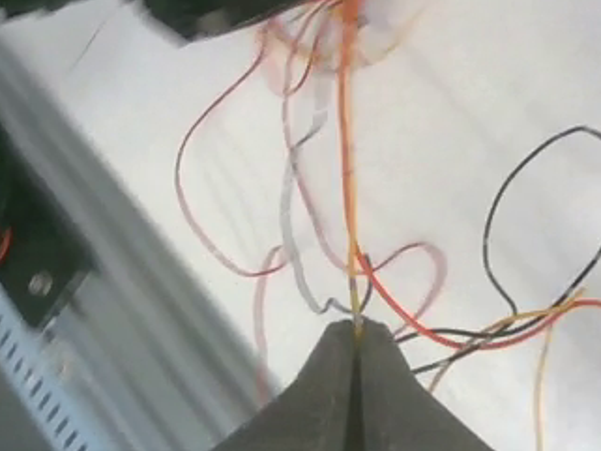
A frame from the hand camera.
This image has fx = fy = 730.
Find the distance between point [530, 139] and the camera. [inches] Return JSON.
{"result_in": 12.9}
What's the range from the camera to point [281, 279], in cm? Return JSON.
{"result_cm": 39.6}
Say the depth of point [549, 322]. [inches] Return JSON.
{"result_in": 12.7}
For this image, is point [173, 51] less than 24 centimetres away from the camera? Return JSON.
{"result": false}
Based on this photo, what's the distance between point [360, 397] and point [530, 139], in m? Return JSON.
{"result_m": 0.257}
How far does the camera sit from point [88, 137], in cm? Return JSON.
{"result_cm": 47.0}
